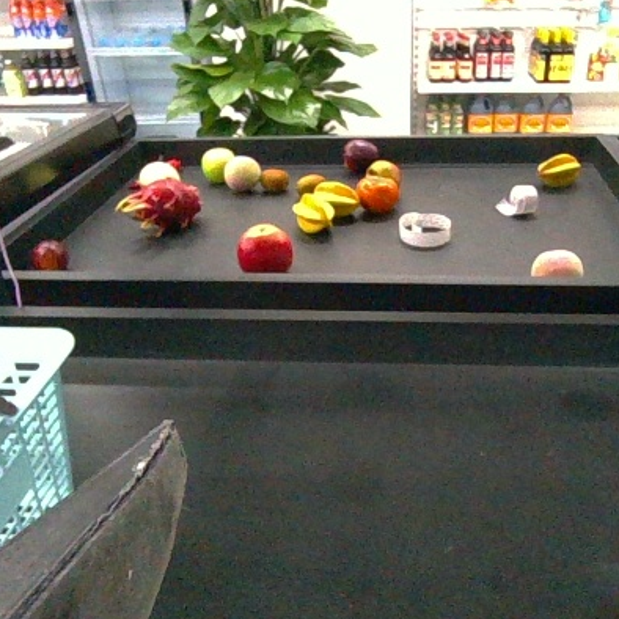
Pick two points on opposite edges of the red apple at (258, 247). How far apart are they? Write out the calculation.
Actual size ~ 9.1 cm
Endpoints: (238, 247), (293, 247)
Apparent size = 293 - 238 = 55 px
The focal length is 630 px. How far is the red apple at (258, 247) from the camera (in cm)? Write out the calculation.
Depth = focal length * actual size / apparent size = 630 * 9.1 / 55 = 104.2 cm
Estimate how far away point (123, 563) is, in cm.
8.1
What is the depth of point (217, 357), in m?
0.864
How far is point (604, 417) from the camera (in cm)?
75.0
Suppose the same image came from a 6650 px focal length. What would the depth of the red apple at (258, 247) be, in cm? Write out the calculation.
Depth = focal length * actual size / apparent size = 6650 * 9.1 / 55 = 1100.3 cm
